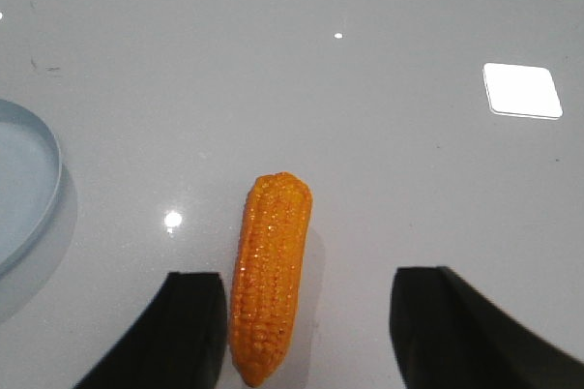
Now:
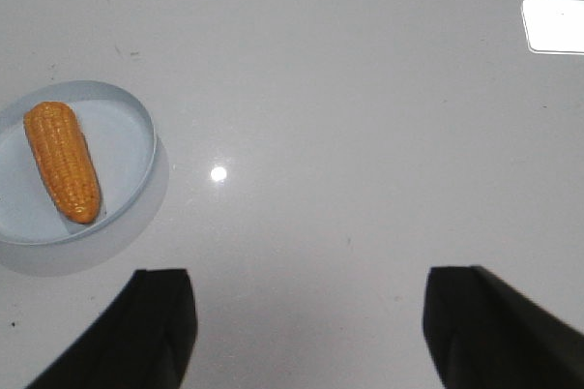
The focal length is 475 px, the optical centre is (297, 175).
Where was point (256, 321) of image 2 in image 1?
out of view
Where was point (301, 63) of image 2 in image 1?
[255, 100]
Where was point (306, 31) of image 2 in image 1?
[264, 67]
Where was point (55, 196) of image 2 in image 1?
out of view
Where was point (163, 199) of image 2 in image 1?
[61, 252]
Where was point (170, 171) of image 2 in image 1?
[76, 216]
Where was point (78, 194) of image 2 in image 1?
out of view
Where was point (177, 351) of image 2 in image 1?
on the gripper
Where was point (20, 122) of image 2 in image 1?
out of view
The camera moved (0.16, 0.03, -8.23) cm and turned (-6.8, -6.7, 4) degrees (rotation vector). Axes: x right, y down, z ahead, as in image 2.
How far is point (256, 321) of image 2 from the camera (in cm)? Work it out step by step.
Match in image 1: out of view, so can't triangulate
Depth ≈ 38.5 cm
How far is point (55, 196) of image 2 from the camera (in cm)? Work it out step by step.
Match in image 1: out of view, so can't triangulate
Depth ≈ 41.2 cm
